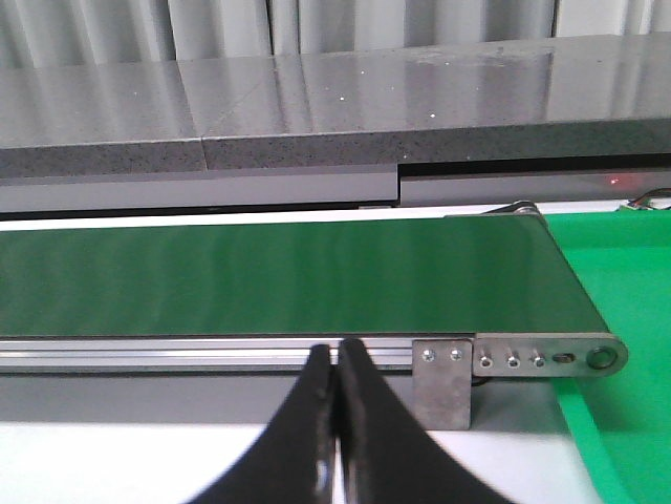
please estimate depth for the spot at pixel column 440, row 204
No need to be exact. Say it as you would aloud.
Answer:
Six hundred twenty millimetres
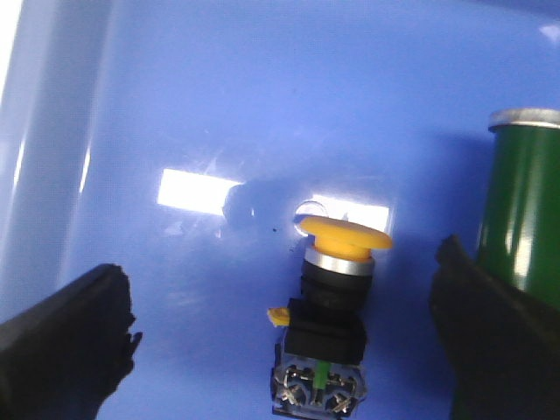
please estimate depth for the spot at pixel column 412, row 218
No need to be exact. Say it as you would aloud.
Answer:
Two hundred millimetres
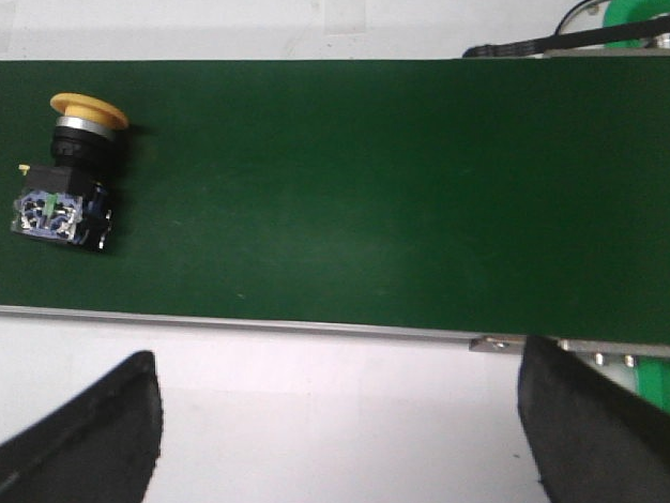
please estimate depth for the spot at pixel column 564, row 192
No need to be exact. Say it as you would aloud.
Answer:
Two hundred seventy-one millimetres
